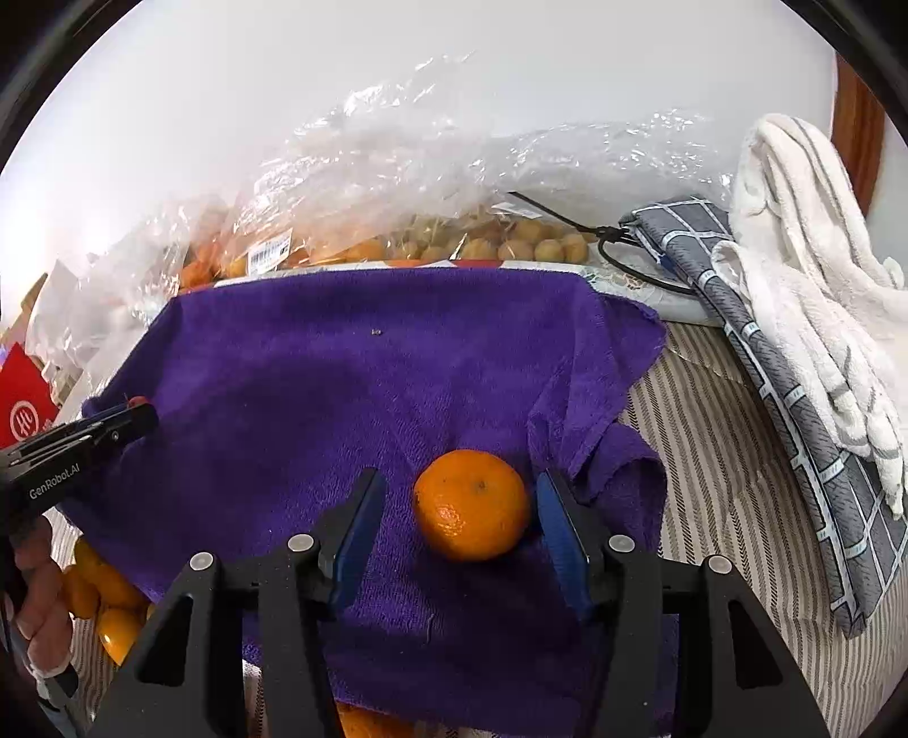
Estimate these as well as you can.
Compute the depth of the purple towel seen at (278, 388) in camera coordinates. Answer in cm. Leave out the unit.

18.7

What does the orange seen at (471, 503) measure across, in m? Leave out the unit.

0.038

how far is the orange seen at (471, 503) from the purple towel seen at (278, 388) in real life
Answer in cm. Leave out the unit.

14.2

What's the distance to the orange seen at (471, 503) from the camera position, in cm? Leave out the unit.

10.7

